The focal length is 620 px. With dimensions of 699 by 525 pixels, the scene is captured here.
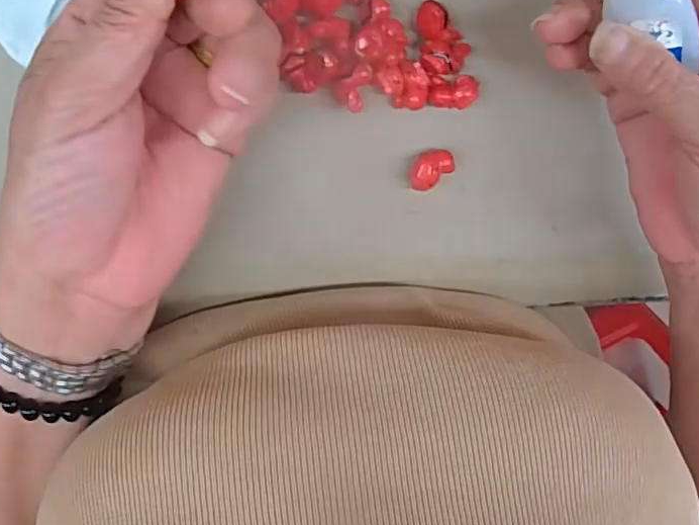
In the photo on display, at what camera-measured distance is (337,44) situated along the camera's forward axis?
0.23 m

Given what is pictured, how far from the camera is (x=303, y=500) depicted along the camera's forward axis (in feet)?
0.57

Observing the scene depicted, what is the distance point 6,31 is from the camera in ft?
0.68

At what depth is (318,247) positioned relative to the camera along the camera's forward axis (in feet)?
0.88

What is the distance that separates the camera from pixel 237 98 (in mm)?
165

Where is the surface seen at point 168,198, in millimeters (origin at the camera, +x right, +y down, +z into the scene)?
(-56, -21, 190)

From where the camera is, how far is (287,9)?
22.2 cm

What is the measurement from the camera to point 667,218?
0.719 ft

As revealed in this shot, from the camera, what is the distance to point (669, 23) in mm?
175

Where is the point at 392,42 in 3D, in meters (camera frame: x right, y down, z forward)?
(0.016, -0.083, 0.223)

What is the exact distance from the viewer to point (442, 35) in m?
0.24
